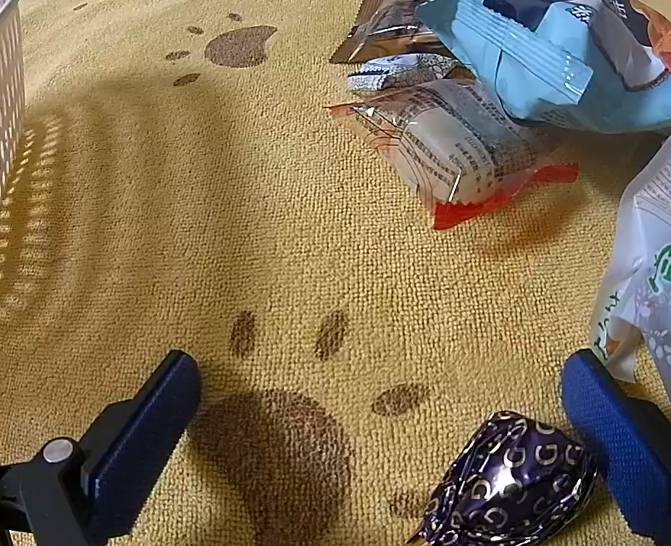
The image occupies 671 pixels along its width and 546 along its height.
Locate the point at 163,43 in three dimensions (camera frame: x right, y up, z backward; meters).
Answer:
(-0.099, 0.124, -0.212)

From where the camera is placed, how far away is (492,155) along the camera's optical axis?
11.9 cm

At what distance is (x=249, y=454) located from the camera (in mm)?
106

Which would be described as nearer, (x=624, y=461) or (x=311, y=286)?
(x=624, y=461)

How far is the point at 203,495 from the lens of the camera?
10.1 centimetres

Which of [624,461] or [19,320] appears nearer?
[624,461]

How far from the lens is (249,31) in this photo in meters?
0.21

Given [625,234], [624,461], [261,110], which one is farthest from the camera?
[261,110]

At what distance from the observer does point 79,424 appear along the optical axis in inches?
4.35

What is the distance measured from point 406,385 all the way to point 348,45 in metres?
0.16

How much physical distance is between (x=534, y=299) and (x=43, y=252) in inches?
6.72

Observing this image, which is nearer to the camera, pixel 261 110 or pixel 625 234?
pixel 625 234

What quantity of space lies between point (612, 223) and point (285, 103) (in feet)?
0.45

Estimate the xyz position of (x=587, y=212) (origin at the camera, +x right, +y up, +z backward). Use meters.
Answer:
(0.087, 0.020, -0.135)

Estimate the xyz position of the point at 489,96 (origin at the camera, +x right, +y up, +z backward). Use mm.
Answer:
(50, 58, -133)

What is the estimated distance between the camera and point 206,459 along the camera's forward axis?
4.16 inches

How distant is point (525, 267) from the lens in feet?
0.42

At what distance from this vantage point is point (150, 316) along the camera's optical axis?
128 millimetres

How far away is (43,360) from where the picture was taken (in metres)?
0.12

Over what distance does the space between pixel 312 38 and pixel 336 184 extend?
0.10 metres

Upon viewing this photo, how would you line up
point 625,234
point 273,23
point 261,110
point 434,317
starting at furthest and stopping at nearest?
1. point 273,23
2. point 261,110
3. point 434,317
4. point 625,234

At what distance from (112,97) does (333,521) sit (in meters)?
0.20
